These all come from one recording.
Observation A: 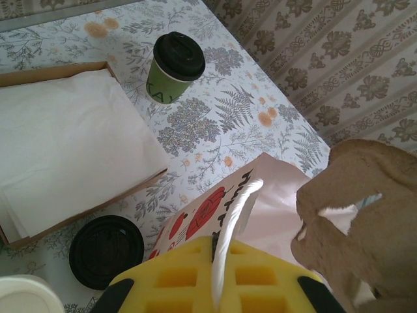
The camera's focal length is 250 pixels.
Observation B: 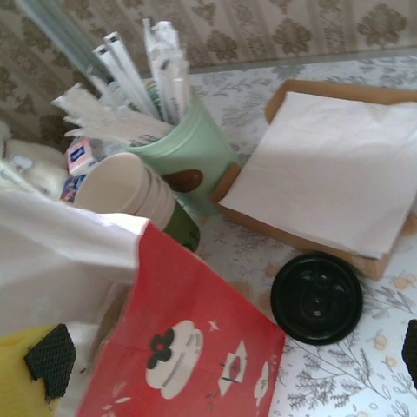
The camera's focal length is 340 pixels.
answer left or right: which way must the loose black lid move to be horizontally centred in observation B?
Left
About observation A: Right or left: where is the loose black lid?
Left
